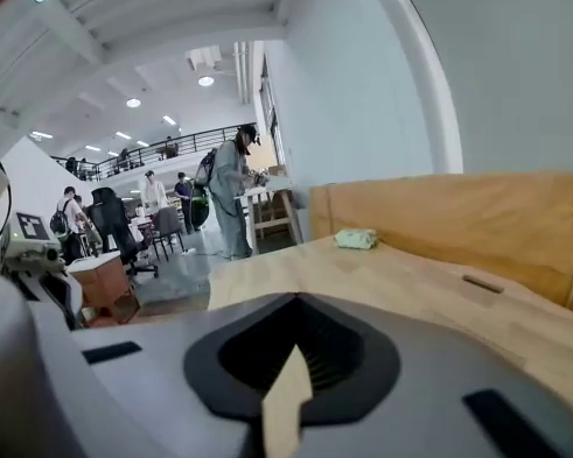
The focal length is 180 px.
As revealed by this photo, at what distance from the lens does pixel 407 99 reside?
0.415 m

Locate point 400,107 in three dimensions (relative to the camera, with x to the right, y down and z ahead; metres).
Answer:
(0.400, -0.417, 0.457)

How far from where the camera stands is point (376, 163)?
27.05 inches

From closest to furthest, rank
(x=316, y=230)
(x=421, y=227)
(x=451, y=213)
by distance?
(x=451, y=213) < (x=421, y=227) < (x=316, y=230)

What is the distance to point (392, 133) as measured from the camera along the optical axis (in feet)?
1.768

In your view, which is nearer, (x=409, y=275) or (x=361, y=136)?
(x=409, y=275)

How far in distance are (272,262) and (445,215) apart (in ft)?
2.103

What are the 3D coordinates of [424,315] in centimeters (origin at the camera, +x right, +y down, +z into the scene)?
(28.4, 18.9, 29.5)

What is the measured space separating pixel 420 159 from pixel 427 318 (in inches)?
18.67

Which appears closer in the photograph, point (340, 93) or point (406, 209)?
point (406, 209)

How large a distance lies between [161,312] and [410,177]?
198.3 centimetres

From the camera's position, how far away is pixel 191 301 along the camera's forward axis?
4.836 ft

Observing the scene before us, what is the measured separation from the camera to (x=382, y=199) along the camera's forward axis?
655 millimetres

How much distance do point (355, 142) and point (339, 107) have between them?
25.3 centimetres

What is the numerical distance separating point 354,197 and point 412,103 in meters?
0.523

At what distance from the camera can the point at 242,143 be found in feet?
5.222

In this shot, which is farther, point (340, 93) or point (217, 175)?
point (217, 175)

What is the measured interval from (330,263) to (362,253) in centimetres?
13.4

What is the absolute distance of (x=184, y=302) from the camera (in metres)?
1.466

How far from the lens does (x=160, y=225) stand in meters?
2.299

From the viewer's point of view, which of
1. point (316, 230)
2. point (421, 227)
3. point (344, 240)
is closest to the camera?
point (421, 227)

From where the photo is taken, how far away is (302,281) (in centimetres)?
56.0

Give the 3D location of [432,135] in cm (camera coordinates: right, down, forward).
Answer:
(45.9, -28.3, 40.2)
